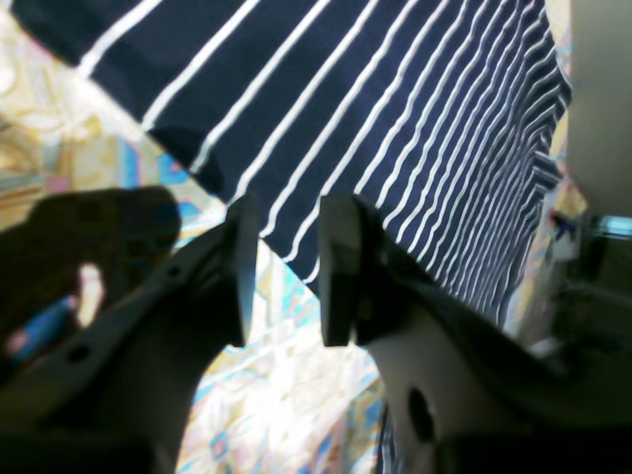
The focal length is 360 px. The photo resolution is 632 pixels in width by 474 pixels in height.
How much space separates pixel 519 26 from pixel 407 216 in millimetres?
321

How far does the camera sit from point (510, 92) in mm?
472

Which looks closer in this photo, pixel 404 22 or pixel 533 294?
pixel 404 22

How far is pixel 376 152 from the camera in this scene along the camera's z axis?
0.27m

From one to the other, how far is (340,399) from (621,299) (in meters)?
1.76

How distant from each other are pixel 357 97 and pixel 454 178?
7.63 inches

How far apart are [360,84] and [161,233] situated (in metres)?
0.17

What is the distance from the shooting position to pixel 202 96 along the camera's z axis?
0.16 m

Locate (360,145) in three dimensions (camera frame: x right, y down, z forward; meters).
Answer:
(0.031, -0.065, 0.256)

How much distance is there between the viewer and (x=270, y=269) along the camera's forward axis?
0.21 m

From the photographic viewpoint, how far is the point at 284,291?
8.68 inches

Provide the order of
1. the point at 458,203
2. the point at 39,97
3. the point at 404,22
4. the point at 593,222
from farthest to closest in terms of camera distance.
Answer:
1. the point at 593,222
2. the point at 458,203
3. the point at 404,22
4. the point at 39,97

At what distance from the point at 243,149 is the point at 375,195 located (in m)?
0.13

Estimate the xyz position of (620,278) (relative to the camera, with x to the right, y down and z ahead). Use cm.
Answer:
(126.1, 17.4, 151.9)

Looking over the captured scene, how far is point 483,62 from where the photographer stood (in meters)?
0.39

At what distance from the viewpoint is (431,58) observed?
0.31 m

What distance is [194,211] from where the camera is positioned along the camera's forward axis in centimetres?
16.7

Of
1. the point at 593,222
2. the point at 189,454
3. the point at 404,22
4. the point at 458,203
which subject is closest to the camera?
the point at 189,454

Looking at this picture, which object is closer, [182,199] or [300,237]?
[182,199]

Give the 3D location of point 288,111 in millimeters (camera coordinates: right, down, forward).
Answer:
(-16, -70, 200)

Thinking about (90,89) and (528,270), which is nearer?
(90,89)

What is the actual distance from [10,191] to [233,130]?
9.4 centimetres

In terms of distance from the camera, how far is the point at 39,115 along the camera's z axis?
0.12 m
